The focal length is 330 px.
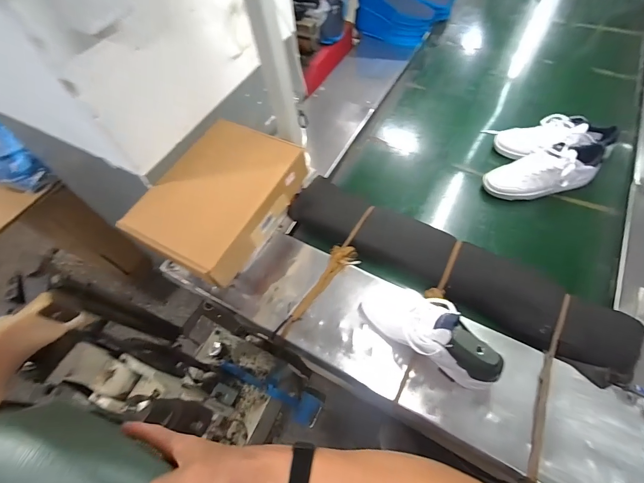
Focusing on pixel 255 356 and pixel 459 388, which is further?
pixel 255 356

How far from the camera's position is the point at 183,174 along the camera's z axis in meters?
0.751

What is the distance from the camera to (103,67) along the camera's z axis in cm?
57.0

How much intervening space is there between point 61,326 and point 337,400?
105.9 centimetres

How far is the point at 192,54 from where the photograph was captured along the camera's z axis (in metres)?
0.747

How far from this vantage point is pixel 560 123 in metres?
0.933

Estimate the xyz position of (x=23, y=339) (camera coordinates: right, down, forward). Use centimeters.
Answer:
(-38.1, 12.6, 42.4)

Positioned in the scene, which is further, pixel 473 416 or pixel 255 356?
pixel 255 356

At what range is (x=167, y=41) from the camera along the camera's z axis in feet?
2.203

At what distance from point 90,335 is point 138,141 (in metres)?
0.417

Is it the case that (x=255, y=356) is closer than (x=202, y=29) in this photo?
No

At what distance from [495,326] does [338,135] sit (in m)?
0.788

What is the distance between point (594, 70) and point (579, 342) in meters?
1.163

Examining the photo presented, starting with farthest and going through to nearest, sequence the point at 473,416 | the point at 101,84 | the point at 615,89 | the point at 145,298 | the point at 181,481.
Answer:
the point at 145,298, the point at 615,89, the point at 473,416, the point at 101,84, the point at 181,481

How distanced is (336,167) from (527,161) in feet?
1.752

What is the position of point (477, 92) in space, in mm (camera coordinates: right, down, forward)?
(546, -523, 1160)

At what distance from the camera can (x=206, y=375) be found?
1161mm

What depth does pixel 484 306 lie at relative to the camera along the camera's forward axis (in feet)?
2.506

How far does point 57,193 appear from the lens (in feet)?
3.999

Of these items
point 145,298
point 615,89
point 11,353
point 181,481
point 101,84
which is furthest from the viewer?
point 145,298

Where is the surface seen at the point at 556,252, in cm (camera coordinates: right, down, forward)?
(57.7, 2.8, 81.4)

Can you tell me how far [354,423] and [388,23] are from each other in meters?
1.518

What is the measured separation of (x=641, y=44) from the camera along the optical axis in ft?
4.017
